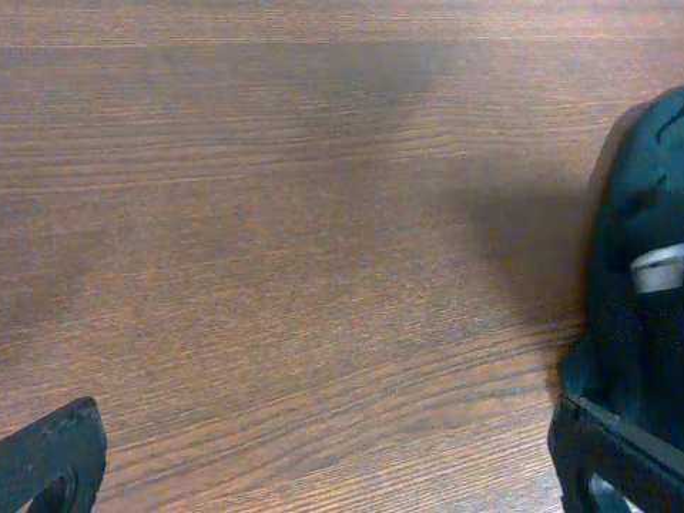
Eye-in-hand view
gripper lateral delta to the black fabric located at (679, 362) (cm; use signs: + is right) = 20.9
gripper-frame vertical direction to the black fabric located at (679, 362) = down
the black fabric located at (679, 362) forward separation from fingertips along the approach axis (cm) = 14.9
